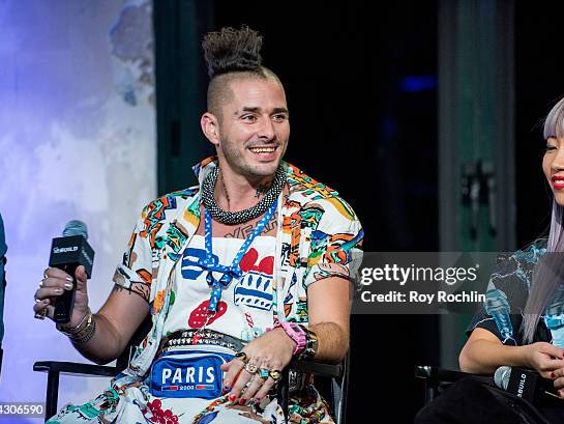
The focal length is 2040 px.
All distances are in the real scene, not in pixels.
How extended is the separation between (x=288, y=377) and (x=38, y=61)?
12.8 ft

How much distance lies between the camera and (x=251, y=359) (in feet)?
18.8

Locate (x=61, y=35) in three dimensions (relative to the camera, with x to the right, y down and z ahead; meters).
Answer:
(-1.05, -0.84, 9.68)

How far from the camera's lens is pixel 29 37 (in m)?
9.58

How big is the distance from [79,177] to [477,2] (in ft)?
7.62

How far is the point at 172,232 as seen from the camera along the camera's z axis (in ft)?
23.4

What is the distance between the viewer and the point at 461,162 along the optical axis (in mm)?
10503

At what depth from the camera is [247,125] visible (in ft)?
23.2

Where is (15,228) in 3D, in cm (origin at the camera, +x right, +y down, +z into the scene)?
(-123, 8, 941)

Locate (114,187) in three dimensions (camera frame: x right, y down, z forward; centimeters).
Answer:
(-80, -12, 971)

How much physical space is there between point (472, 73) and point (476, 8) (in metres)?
0.33

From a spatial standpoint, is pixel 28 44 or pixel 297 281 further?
pixel 28 44

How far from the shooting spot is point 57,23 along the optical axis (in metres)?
9.67

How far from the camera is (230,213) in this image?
7.03 m

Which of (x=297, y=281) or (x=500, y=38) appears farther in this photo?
(x=500, y=38)

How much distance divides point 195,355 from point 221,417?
501 millimetres

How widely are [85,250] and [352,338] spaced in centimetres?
578

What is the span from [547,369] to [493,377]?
44cm

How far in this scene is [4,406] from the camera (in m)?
8.38

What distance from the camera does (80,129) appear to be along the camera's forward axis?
9.63 metres

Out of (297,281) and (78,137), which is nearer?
(297,281)
